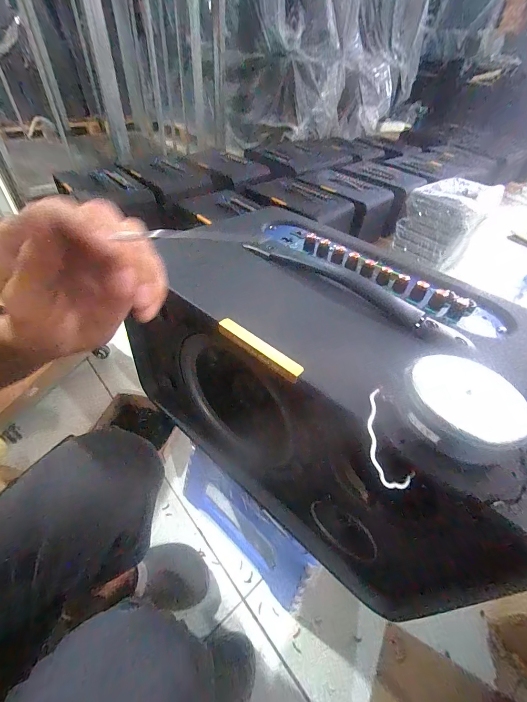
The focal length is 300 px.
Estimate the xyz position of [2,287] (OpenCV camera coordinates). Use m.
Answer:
(-0.143, -0.035, 0.166)

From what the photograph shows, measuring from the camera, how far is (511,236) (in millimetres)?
1754

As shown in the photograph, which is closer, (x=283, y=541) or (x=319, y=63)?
(x=283, y=541)

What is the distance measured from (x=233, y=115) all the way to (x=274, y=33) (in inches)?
17.94

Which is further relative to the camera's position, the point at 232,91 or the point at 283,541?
the point at 232,91

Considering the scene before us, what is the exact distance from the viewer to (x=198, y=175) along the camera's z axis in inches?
59.76

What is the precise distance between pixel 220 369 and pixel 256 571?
1.605ft

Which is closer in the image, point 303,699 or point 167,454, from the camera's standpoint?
point 303,699

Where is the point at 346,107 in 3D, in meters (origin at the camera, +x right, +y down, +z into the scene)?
(0.562, -1.647, 2.052)

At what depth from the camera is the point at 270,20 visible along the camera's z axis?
5.157 feet

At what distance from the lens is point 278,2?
1504 mm

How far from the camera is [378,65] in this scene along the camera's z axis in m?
1.835

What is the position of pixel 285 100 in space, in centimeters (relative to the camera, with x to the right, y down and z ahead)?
(12.9, -149.2, 180.5)

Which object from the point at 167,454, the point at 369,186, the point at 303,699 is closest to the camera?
the point at 303,699

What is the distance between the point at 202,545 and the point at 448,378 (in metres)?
0.641

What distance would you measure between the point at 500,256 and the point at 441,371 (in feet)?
6.953

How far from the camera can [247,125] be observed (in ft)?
6.201

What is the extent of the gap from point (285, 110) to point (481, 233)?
4.609ft

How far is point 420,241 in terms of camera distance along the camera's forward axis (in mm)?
1352

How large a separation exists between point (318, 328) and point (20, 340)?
26.2 cm

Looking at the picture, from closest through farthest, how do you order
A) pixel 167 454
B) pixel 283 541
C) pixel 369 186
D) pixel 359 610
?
pixel 283 541
pixel 359 610
pixel 167 454
pixel 369 186

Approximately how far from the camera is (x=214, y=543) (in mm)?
638

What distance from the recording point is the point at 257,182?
60.69 inches
